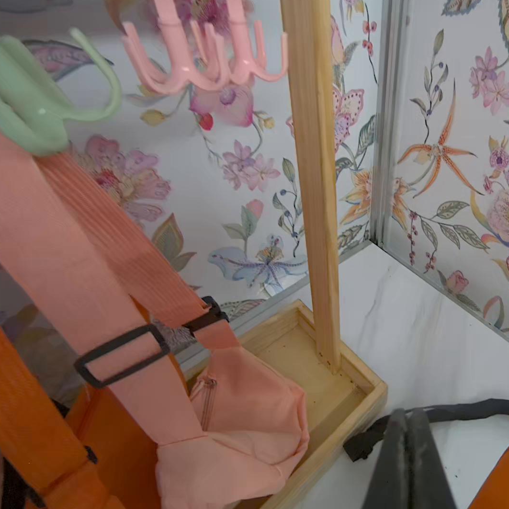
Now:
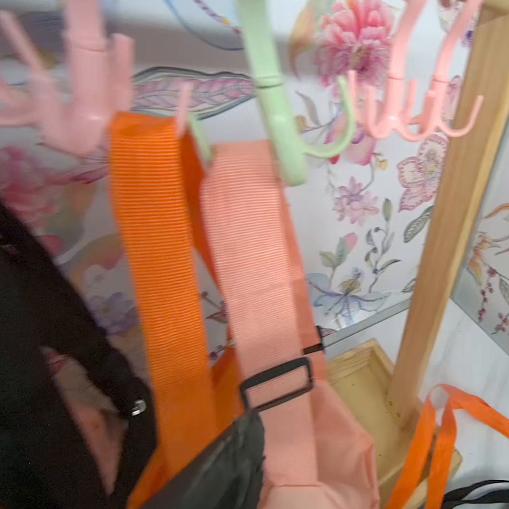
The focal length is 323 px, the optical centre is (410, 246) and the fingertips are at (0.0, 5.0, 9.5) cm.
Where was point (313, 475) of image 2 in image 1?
[198, 428]
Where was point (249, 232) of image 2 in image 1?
[17, 211]
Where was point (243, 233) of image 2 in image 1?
[10, 213]
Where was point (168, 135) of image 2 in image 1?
out of view
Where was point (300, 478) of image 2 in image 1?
[184, 433]
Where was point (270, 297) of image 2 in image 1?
[78, 273]
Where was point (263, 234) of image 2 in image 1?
[37, 211]
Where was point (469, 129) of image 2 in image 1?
[286, 71]
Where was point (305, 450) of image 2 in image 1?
[182, 409]
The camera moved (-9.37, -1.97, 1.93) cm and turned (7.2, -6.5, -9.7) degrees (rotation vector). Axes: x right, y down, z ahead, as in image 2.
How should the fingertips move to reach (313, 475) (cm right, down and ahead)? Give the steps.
Same point in image 1: (198, 428)
Lens distortion: small
Corrected for the turn = (198, 428) rotated by (-7.2, 6.5, 9.7) degrees = (204, 433)
Disparity in x = 204 - 313 = -109 px
Pixels from centre = 204 - 410 = -206 px
Depth = (focal length * move right - pixels from centre * move ahead) / disparity = (323 * (-9.37) - (-206) * 1.93) / (-109) = (-3026.51 - (-397.58)) / (-109) = -2628.93 / (-109) = 24.1 cm
Right of the camera: about -7.2 cm
Down from the camera: about 16.0 cm
Offset = (right, down, depth) - fingertips = (-7.2, 16.0, 24.1) - (0.0, 5.0, 9.5) = (-7.2, 11.0, 14.6) cm
Between the fingers? no
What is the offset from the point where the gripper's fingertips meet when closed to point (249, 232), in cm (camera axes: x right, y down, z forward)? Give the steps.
Same point in image 1: (17, 211)
Lens distortion: small
Corrected for the turn = (17, 211) rotated by (-7.2, 6.5, 9.7) degrees = (109, 199)
Disparity in x = 109 - 249 = -140 px
Pixels from centre = 109 - 410 = -301 px
Depth = (focal length * move right - pixels from centre * move ahead) / disparity = (323 * (-9.37) - (-301) * 1.93) / (-140) = (-3026.51 - (-580.93)) / (-140) = -2445.58 / (-140) = 17.5 cm
Right of the camera = (x - centre x) * depth / focal length = (249 - 410) * 17.5 / 323 = -8.7 cm
Down from the camera = (y - centre y) * depth / focal length = (232 - 246) * 17.5 / 323 = -0.8 cm
Offset = (right, down, depth) - fingertips = (-8.7, -0.8, 17.5) - (0.0, 5.0, 9.5) = (-8.7, -5.8, 8.0) cm
Between the fingers? no
